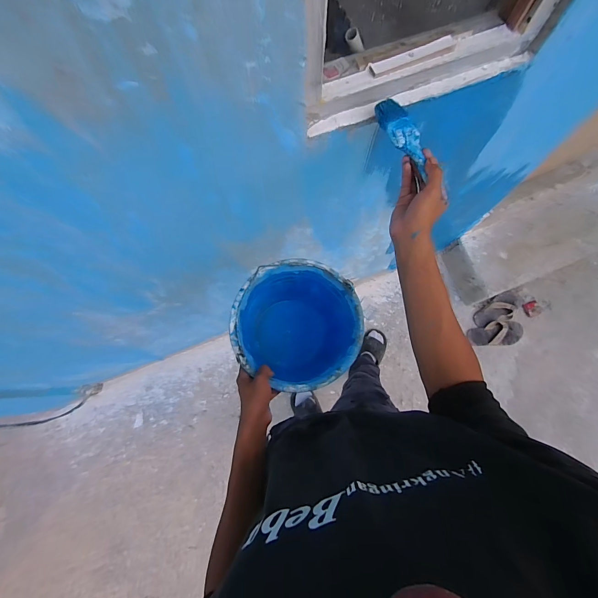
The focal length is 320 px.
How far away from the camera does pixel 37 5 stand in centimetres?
25.2

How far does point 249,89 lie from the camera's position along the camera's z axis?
385 millimetres

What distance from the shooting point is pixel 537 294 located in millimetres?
1579

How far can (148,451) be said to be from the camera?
56.13 inches

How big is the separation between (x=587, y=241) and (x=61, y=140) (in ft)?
7.070

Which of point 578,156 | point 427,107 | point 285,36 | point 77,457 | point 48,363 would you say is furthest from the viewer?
point 77,457

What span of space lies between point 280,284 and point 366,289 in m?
1.009

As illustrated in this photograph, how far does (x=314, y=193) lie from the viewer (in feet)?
2.084

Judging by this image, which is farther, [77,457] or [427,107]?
[77,457]

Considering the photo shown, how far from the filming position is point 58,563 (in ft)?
4.400

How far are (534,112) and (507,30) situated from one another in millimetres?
240

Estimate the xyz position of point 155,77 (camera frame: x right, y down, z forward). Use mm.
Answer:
(-151, -234, 333)

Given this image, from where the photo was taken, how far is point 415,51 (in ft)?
1.580

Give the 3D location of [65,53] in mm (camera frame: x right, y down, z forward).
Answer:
(-213, -224, 288)

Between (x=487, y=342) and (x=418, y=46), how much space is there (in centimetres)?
139.8

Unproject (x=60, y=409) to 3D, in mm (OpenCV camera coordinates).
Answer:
(-1017, 469, 1345)

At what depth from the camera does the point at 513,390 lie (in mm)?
1479

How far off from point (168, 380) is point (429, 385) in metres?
1.335

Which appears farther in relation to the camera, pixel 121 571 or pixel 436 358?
pixel 121 571

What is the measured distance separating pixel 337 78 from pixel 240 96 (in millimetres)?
183

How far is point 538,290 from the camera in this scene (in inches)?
62.05

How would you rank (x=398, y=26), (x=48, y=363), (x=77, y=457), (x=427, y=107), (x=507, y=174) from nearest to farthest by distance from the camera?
(x=398, y=26)
(x=427, y=107)
(x=507, y=174)
(x=48, y=363)
(x=77, y=457)
